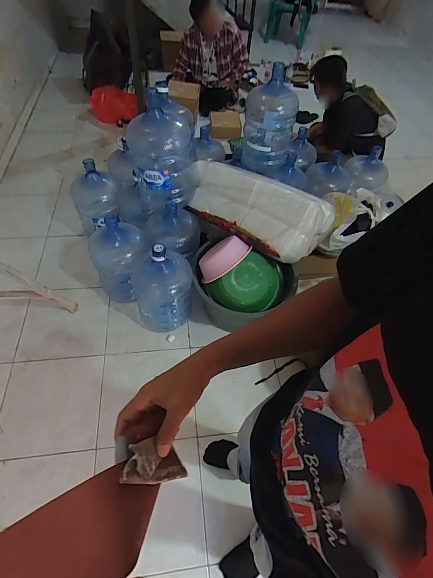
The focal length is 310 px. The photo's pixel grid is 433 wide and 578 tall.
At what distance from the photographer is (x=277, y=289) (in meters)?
1.364

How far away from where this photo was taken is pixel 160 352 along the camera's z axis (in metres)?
1.503

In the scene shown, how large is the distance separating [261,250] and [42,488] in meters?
1.252

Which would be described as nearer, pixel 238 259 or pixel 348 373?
pixel 348 373

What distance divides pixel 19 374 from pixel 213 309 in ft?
3.023

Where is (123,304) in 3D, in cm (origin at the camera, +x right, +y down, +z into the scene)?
(-49.0, 8.2, 162.4)

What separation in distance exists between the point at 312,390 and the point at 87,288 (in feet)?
5.232

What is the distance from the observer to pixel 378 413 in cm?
26.2

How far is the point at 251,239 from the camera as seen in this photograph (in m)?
1.343

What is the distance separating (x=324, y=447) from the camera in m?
0.315

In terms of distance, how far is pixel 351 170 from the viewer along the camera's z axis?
186.9 cm

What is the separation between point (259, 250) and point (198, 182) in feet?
1.658

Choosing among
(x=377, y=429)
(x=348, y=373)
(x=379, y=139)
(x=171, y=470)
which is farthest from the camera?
(x=379, y=139)

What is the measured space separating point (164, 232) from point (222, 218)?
11.92 inches

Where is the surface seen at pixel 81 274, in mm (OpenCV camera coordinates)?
(-760, -80, 1745)

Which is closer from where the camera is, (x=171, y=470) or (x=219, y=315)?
(x=171, y=470)

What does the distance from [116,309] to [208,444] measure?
31.37 inches

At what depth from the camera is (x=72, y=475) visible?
1.190 metres

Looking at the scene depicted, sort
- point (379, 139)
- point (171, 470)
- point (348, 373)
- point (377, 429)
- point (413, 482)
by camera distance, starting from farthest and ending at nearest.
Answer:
point (379, 139)
point (171, 470)
point (348, 373)
point (377, 429)
point (413, 482)

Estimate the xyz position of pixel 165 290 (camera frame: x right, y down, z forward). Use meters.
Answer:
(-0.222, 0.008, 1.337)

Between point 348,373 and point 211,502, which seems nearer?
point 348,373

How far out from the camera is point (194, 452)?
4.150ft

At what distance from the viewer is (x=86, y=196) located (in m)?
1.668
